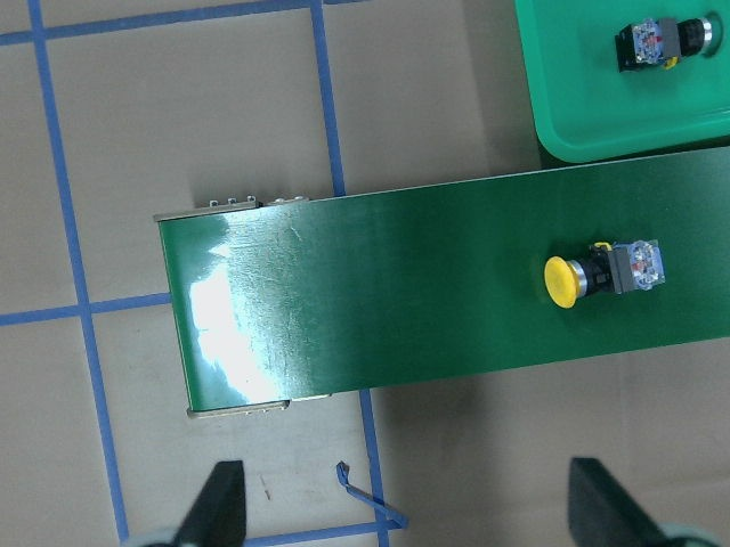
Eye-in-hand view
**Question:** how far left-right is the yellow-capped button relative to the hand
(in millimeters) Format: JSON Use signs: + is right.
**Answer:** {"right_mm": 129}

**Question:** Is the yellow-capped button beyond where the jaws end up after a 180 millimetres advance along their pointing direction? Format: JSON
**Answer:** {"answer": true}

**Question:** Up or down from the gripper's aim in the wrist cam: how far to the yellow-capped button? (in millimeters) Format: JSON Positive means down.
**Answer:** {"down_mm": -31}

